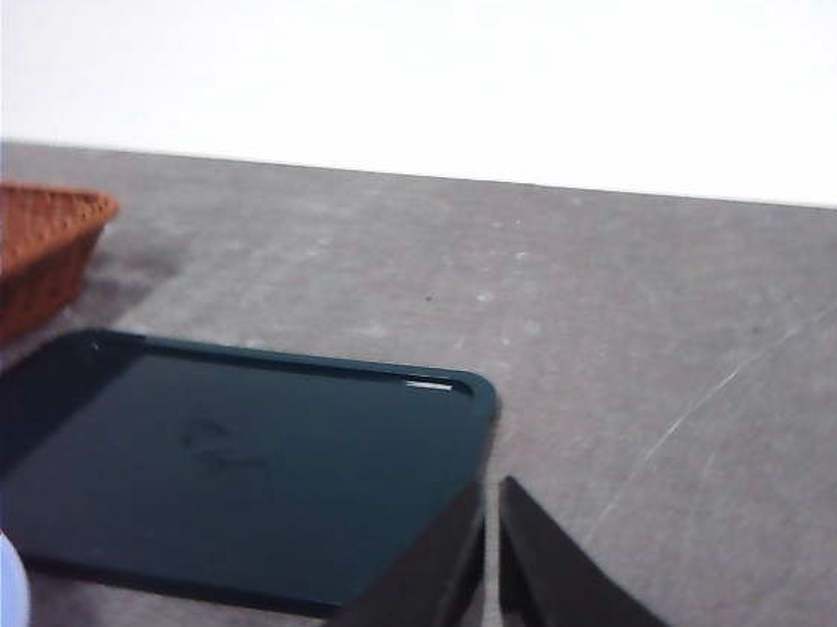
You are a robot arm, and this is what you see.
Would a move to the left bring the gripper in line with the brown wicker basket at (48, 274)? Return JSON. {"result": true}
How far ahead, along the approach direction, is the brown wicker basket from the gripper fingers in centimetres? Roughly is fine. Return JSON. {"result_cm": 29}
